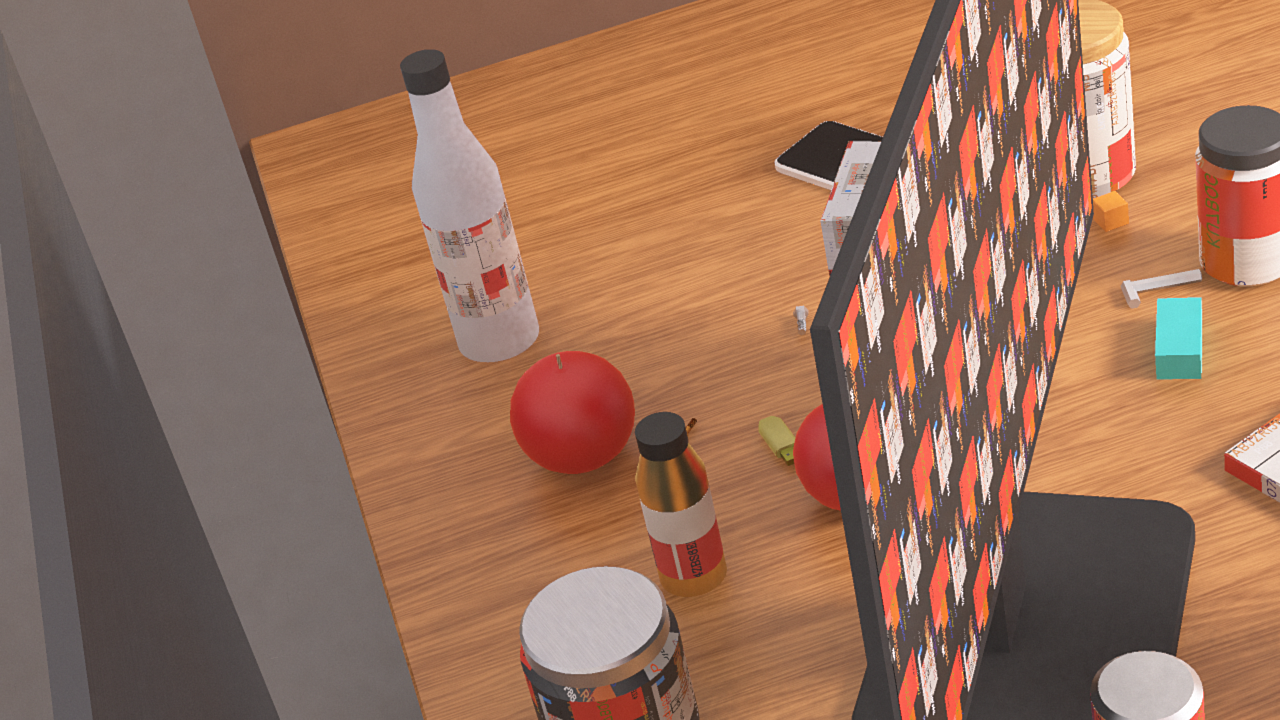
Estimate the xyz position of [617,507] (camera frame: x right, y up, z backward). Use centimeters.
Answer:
(-1.5, -9.5, -146.8)

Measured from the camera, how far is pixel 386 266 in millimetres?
1735

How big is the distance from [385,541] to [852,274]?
2.185ft

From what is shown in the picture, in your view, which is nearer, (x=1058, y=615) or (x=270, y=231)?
(x=1058, y=615)

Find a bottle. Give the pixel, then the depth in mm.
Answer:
[466, 221], 1542 mm

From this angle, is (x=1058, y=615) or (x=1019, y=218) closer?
(x=1019, y=218)

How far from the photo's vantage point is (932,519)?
1.04m

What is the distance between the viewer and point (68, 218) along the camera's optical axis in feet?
6.13

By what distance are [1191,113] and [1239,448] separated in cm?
39.7

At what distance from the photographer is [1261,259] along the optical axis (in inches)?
59.30

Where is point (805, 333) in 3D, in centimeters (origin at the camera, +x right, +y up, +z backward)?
(11.4, 1.8, -157.0)

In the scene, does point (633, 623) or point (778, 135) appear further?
point (778, 135)

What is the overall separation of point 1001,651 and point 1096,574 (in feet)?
0.27

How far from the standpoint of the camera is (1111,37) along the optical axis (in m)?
1.56

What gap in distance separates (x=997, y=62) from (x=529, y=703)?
1.565ft

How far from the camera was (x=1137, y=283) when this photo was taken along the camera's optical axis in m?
1.54

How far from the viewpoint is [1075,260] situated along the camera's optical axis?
1.39 metres

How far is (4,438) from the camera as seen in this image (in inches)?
116.72

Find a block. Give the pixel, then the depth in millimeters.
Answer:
(1179, 338), 1467 millimeters
